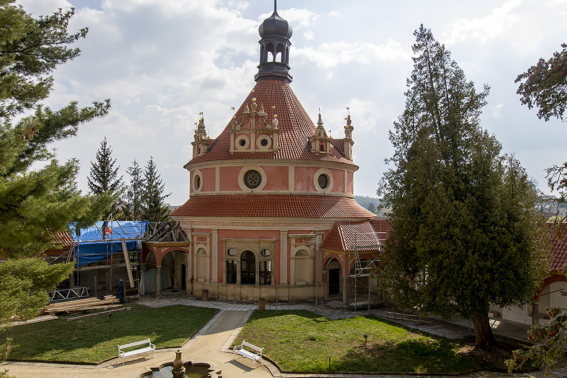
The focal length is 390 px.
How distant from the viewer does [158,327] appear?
20.6m

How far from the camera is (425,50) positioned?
58.3 feet

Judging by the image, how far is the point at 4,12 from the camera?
29.9 ft

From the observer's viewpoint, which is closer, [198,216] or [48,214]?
[48,214]

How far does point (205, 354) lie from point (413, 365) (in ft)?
28.5

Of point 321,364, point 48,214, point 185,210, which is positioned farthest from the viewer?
point 185,210

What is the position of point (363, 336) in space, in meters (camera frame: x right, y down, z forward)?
(3.87, 7.17, 18.57)

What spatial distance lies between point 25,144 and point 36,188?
3.38 ft

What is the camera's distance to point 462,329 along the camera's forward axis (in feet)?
65.9

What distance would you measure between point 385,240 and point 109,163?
3668 cm

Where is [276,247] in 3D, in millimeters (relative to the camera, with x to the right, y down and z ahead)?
(-478, 4053, 26794)

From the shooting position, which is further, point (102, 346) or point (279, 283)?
point (279, 283)

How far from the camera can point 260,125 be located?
28.7 meters

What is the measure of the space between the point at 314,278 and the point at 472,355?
1272 cm

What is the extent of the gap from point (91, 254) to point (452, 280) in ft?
82.3

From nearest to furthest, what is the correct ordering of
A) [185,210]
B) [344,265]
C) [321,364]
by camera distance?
[321,364], [344,265], [185,210]

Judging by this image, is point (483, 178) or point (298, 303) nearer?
point (483, 178)

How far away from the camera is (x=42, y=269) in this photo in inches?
395

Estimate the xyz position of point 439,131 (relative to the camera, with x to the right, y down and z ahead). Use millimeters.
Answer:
(6861, -2530, 17077)

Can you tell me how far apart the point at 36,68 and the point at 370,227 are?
22815 mm

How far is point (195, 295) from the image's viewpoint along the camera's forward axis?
28512 mm

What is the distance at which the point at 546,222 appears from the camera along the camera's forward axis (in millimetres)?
15705

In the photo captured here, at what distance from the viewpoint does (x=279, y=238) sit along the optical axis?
87.8ft
